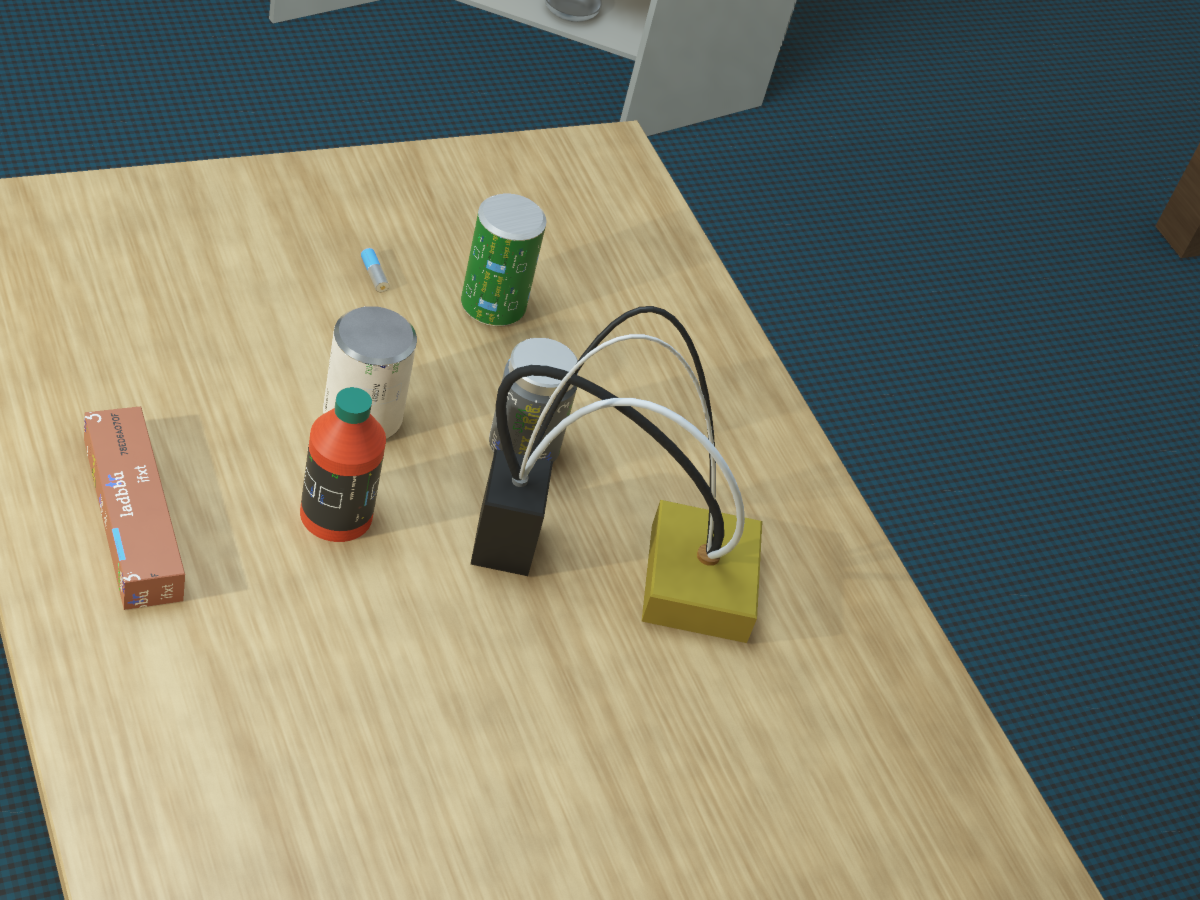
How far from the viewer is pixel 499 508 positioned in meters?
1.655

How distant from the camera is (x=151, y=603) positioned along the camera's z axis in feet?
5.293

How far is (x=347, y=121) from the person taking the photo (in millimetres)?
3156

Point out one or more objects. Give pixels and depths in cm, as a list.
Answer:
- bottle (343, 469): 163.3 cm
- battery (374, 270): 192.6 cm

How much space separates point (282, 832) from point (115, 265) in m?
0.646

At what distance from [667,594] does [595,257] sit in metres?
0.476

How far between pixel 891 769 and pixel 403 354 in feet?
1.821

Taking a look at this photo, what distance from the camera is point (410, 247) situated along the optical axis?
1.980m

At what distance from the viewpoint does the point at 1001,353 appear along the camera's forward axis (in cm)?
308.9

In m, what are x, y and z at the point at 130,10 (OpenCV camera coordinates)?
(-0.781, -0.731, 3.240)

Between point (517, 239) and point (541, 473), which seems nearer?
point (541, 473)

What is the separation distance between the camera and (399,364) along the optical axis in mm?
1719

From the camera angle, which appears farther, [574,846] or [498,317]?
[498,317]

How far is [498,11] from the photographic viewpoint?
3.436 meters

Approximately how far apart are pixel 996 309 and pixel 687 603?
162.3cm

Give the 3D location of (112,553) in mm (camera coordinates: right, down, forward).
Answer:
(-409, 87, 1632)

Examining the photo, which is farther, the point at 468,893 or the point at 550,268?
the point at 550,268

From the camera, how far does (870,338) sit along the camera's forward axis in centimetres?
305.1
